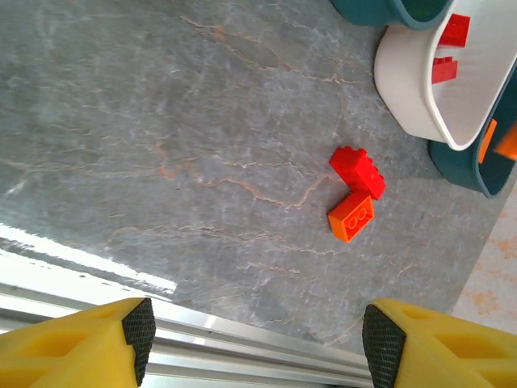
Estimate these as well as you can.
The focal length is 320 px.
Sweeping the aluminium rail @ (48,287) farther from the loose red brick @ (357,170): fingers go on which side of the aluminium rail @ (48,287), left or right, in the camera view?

right

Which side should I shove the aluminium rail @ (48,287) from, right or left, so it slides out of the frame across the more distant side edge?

left

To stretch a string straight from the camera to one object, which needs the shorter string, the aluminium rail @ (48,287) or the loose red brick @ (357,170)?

the aluminium rail

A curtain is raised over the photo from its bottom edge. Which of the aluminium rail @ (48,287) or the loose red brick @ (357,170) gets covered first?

the aluminium rail

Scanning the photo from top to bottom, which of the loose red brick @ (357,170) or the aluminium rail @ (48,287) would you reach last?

the aluminium rail

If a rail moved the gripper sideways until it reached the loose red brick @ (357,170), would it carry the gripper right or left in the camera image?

right

